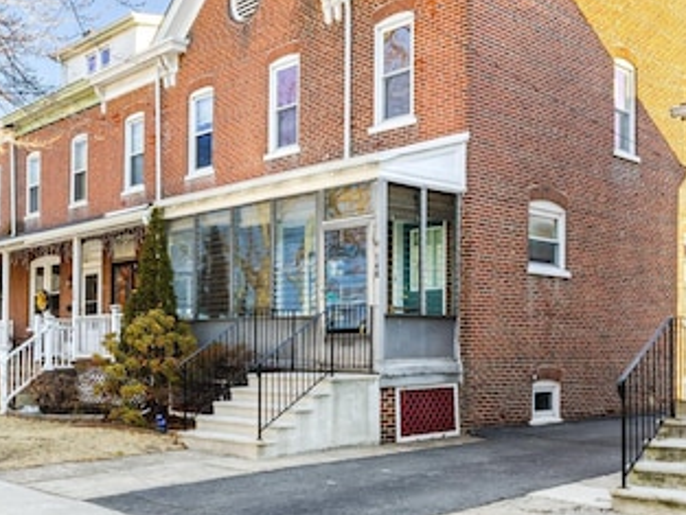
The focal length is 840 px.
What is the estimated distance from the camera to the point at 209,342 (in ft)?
49.6

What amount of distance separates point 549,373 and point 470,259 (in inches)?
120

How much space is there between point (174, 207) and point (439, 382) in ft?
20.8

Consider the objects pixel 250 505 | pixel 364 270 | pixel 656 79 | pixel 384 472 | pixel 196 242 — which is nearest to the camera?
pixel 250 505

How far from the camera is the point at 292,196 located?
14.1 m

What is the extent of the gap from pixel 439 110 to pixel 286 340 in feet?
14.9

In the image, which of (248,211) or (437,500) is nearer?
(437,500)

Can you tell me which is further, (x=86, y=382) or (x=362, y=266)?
(x=86, y=382)

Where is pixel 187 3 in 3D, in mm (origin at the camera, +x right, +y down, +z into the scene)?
(-3496, -5645, 18870)

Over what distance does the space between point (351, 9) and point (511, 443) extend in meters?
8.14

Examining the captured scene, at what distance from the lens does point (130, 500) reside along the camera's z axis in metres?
8.11

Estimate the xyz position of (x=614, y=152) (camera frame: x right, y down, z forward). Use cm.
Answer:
(532, -204, 1770)

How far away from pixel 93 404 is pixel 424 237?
7.52 m

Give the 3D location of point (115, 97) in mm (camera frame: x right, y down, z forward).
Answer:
(-5790, -4059, 21060)

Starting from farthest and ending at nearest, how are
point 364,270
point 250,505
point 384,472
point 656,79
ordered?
point 656,79 > point 364,270 > point 384,472 > point 250,505

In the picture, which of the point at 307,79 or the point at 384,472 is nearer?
the point at 384,472

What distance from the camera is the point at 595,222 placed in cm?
1687

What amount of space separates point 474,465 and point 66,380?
9624 mm

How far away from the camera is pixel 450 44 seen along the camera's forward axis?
14.3m

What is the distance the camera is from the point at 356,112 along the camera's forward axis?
1535 cm

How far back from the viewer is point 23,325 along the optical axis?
23.8 meters

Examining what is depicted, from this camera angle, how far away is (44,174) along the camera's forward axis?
23862 millimetres

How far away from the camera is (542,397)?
612 inches
